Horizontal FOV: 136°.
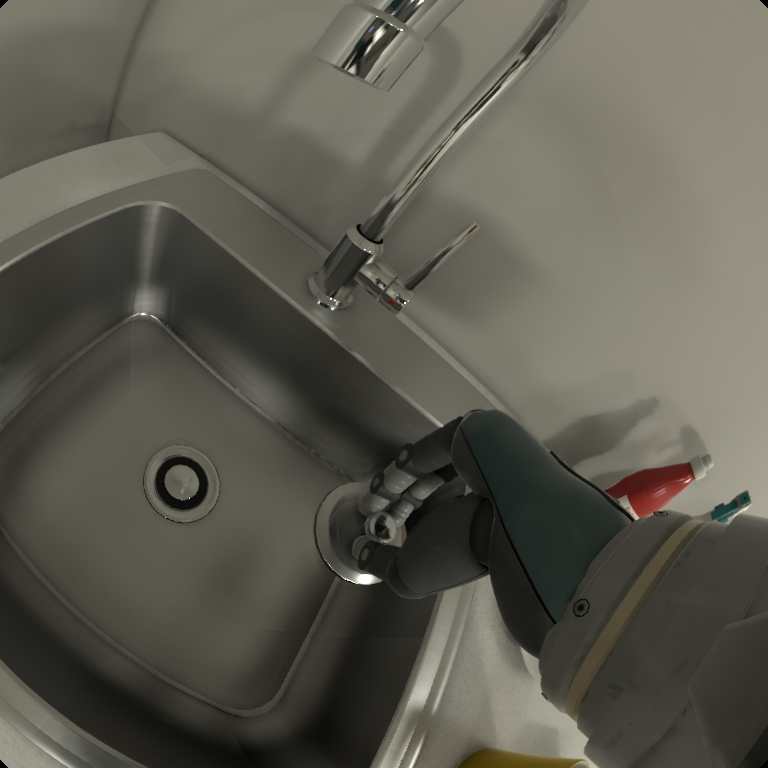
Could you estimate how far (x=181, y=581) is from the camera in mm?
243

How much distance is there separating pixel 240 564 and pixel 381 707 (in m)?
0.21

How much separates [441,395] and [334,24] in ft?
1.10

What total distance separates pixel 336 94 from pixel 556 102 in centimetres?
22.9

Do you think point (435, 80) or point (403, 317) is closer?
point (435, 80)

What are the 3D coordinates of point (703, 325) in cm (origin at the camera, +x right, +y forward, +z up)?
(38.5, 25.0, 7.1)

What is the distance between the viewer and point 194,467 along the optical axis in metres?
0.32

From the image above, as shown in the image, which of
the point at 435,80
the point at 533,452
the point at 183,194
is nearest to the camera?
the point at 533,452

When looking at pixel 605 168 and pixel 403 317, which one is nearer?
pixel 605 168

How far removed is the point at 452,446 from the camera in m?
0.13

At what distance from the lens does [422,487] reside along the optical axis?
0.18m

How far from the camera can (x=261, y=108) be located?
0.909ft

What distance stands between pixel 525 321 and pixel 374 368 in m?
0.19

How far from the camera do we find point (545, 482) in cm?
7.9

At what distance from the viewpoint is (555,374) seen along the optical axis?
375 millimetres

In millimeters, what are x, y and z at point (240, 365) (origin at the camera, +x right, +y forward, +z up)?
(-175, 369, 23)

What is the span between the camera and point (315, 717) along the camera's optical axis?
0.577 feet

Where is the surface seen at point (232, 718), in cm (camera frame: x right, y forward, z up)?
(-15.2, 17.2, -33.7)

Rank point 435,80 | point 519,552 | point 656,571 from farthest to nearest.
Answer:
point 435,80 → point 519,552 → point 656,571

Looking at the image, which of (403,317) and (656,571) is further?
(403,317)

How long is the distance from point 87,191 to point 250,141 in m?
0.21

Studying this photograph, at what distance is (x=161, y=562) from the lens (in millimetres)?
241

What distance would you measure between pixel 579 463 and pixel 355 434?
1.190ft
